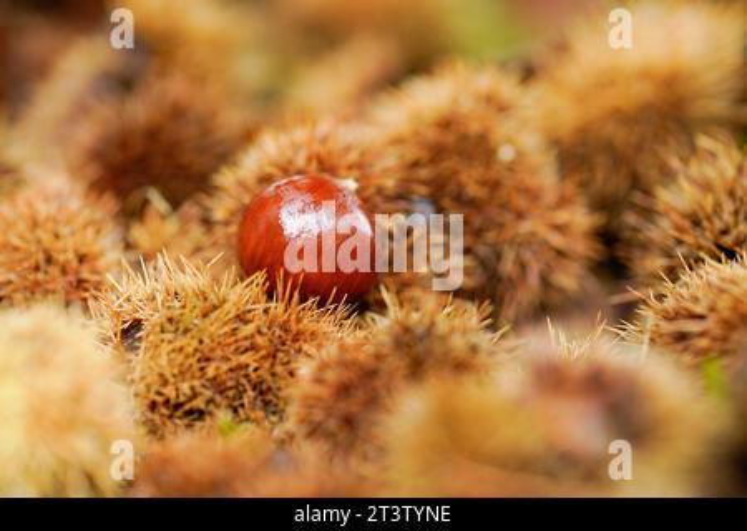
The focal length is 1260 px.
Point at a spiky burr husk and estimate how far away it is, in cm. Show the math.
Position in the image: (553, 428)
Endpoints: (387, 442), (716, 415)
Apparent span = sqrt((716 - 387)^2 + (442 - 415)^2) = 330 px
True span: about 5.5 cm
Depth = focal length * true span / apparent span = 1260 * 5.5 / 330 = 21.0 cm
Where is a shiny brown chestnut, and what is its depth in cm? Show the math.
Position in the image: (311, 238)
Endpoints: (246, 208), (374, 269)
Apparent span = sqrt((374 - 246)^2 + (269 - 208)^2) = 142 px
True span: about 2.9 cm
Depth = focal length * true span / apparent span = 1260 * 2.9 / 142 = 25.7 cm
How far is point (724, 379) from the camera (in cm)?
22.7
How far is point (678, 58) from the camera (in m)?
0.315
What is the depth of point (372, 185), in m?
0.288
